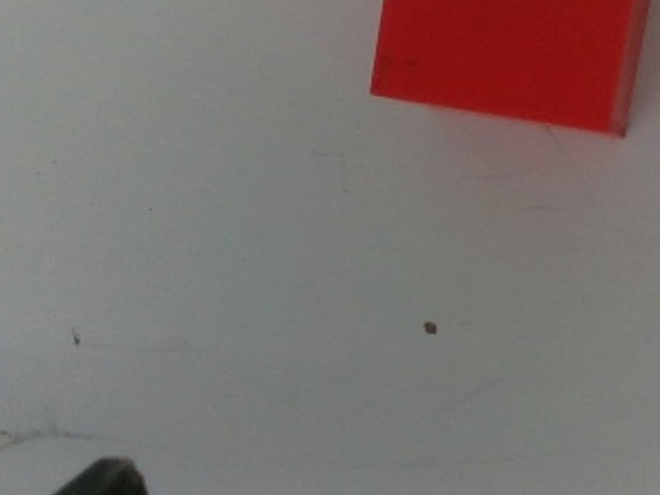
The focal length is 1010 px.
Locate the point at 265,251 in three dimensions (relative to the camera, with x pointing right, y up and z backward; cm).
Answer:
(-1.8, -0.1, -28.2)

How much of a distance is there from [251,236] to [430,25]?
0.095 m

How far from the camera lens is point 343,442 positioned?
27.9 centimetres

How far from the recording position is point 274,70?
0.277 metres

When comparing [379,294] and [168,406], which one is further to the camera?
[168,406]

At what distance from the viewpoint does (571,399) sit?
0.256m

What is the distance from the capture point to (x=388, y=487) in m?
0.275

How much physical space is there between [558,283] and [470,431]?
4.6cm

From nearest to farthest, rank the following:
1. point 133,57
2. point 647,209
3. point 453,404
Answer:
point 647,209
point 453,404
point 133,57

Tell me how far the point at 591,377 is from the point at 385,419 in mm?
57

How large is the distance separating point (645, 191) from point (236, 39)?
11.7 centimetres

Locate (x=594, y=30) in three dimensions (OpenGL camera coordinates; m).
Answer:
(0.052, 0.043, -0.198)

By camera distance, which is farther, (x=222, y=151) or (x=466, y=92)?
(x=222, y=151)

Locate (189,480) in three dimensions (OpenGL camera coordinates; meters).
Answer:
(-0.040, -0.067, -0.295)

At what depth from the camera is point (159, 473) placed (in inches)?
11.71

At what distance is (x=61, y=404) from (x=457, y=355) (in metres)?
0.121

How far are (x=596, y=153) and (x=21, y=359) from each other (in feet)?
0.582

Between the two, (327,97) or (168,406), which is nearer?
(327,97)

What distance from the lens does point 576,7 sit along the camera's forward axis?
0.199m

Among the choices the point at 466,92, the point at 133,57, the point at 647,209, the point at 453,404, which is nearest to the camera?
the point at 466,92

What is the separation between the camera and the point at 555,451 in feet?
0.849

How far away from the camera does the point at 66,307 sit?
30.2cm

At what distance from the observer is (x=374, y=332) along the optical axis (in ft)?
0.896
